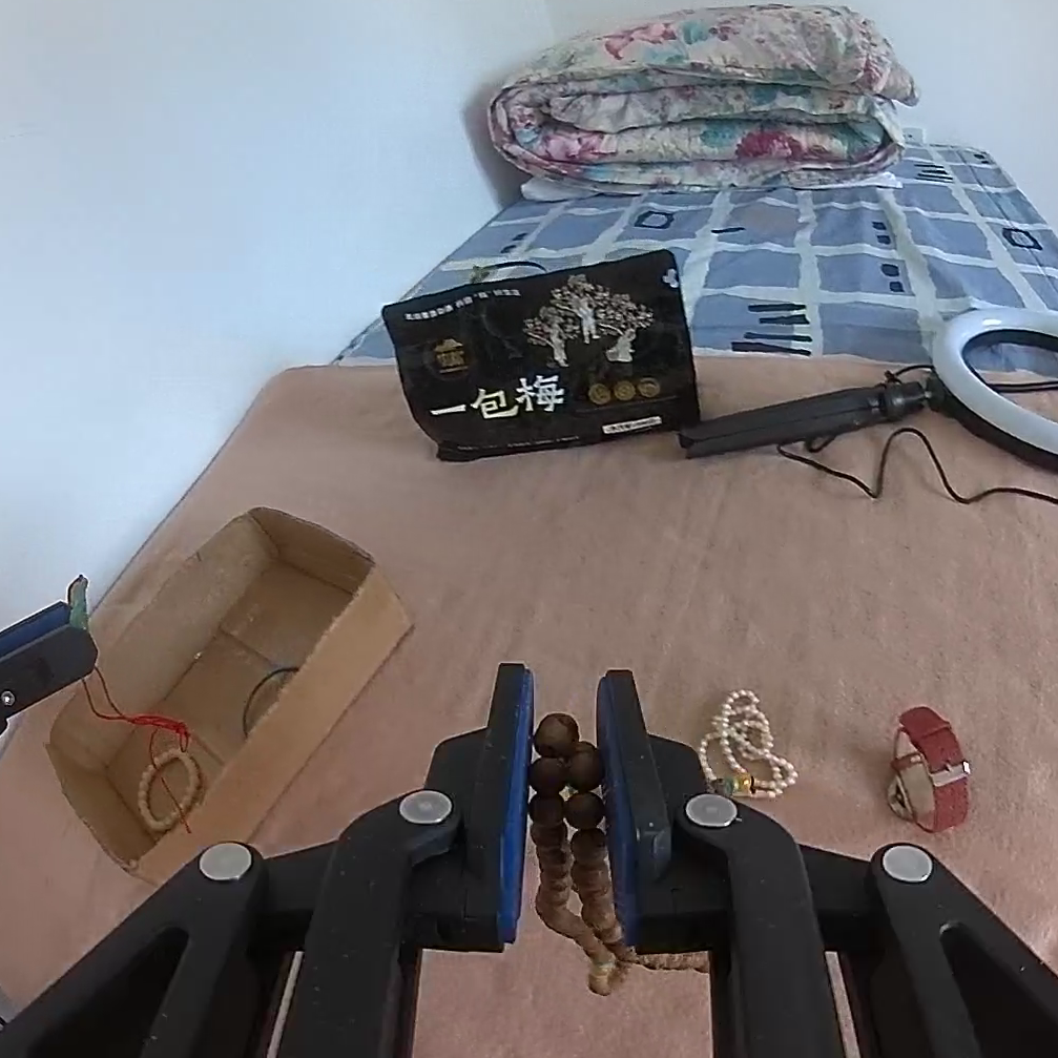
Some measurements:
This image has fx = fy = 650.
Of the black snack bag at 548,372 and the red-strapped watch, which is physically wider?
the black snack bag
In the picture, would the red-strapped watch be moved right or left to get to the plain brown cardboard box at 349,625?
left
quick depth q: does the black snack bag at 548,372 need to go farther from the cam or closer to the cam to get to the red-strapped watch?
closer
